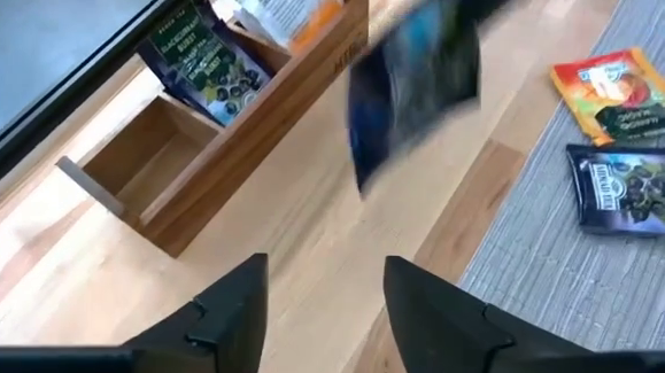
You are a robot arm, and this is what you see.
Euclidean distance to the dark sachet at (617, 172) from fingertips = 0.23m.
